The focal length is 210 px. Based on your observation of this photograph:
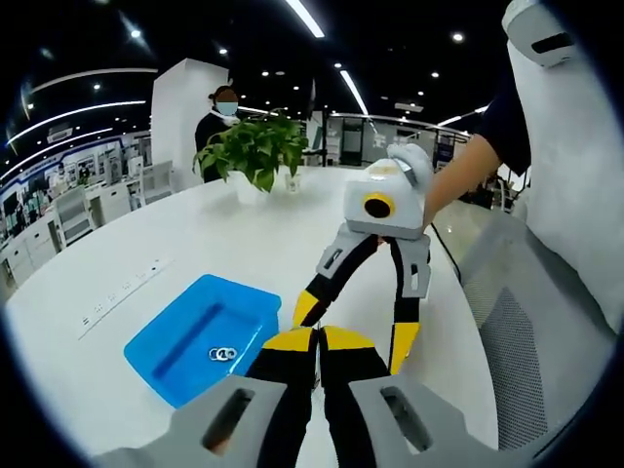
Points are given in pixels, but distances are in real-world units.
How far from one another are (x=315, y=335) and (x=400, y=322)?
8.0 centimetres

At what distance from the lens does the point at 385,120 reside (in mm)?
4906

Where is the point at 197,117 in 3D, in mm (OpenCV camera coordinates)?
(-1820, -1789, 2392)

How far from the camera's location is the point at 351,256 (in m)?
0.20

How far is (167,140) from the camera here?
228.8 centimetres

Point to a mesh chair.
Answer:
(526, 341)

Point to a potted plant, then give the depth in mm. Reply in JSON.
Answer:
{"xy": [258, 146], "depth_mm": 543}

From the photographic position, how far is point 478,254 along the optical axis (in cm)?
32.2

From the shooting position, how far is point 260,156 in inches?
22.95

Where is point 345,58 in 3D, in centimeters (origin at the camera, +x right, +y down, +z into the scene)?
(54.8, -329.5, 276.7)

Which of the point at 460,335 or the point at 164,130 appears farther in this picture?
the point at 164,130

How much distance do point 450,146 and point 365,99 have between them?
281.6 centimetres

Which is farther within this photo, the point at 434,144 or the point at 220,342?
the point at 434,144

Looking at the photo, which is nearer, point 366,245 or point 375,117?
point 366,245

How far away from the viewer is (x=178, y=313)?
197 mm

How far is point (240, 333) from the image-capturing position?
22.3 centimetres

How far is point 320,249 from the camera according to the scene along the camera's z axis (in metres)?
0.43

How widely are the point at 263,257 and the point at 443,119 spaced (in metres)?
6.42

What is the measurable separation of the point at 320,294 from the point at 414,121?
20.442ft
